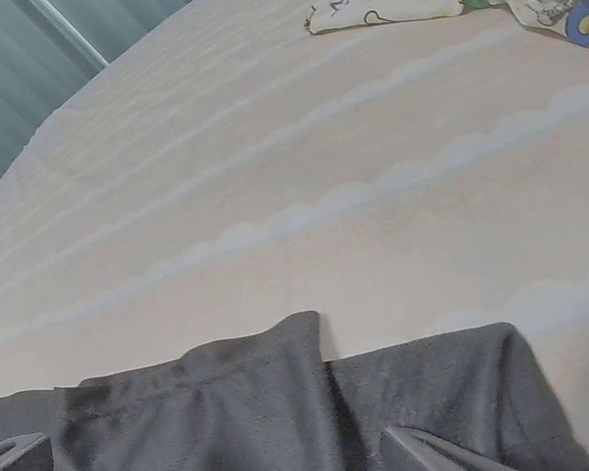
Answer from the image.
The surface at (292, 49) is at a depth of 30.7 cm.
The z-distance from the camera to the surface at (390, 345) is 11.8 cm.
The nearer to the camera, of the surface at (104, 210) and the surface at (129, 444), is the surface at (129, 444).
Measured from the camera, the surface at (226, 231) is 19.4 cm away.
